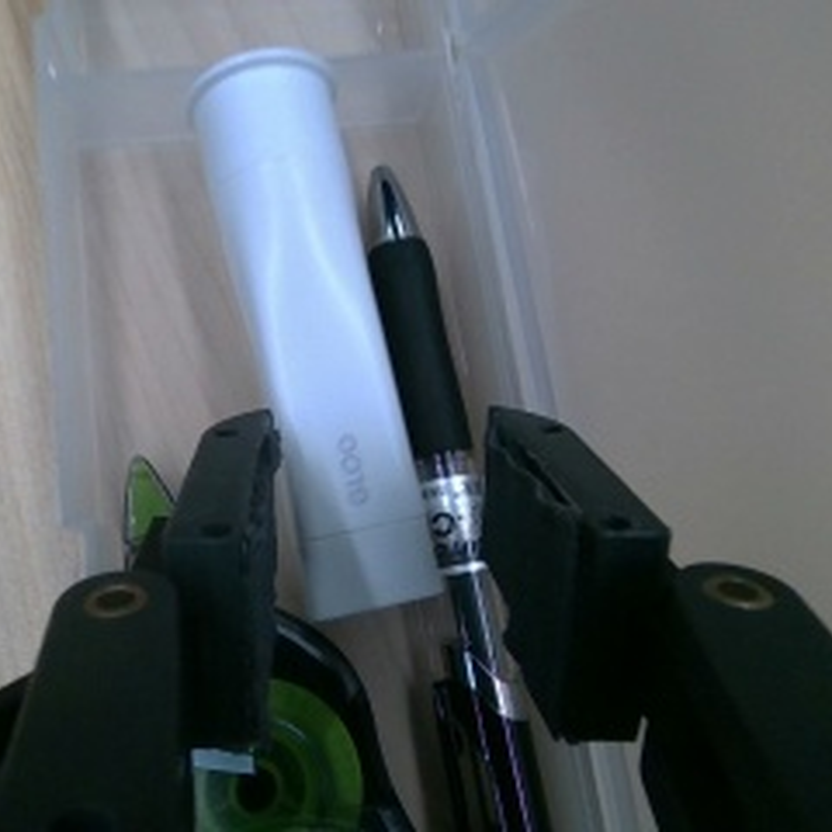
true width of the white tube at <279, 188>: 1.9cm
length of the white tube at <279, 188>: 8.9cm
